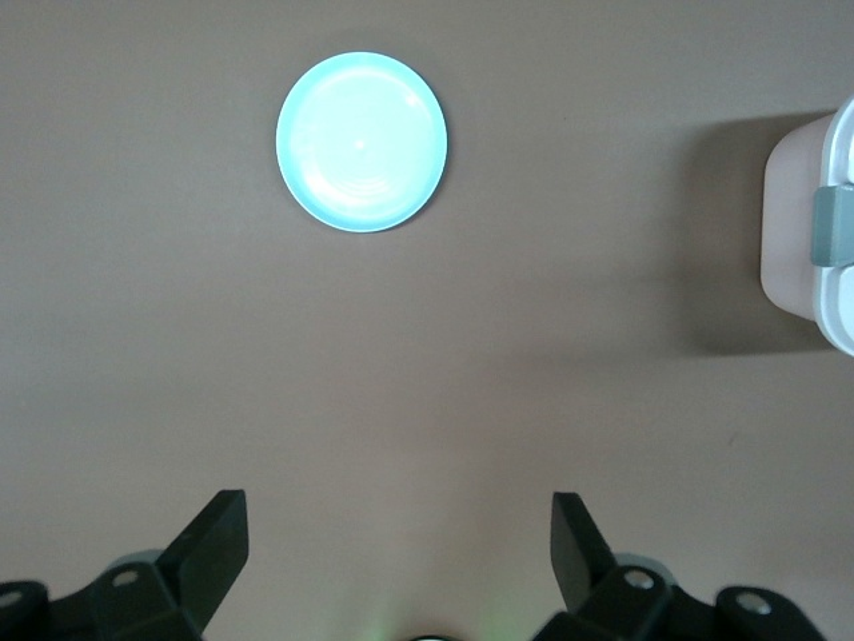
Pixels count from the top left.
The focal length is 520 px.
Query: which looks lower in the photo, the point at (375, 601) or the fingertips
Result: the point at (375, 601)
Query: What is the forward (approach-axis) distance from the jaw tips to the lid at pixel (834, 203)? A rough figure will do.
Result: 26 centimetres
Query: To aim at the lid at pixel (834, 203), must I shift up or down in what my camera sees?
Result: up
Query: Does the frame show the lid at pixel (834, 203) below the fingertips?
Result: no
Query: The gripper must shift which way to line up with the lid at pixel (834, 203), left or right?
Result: right
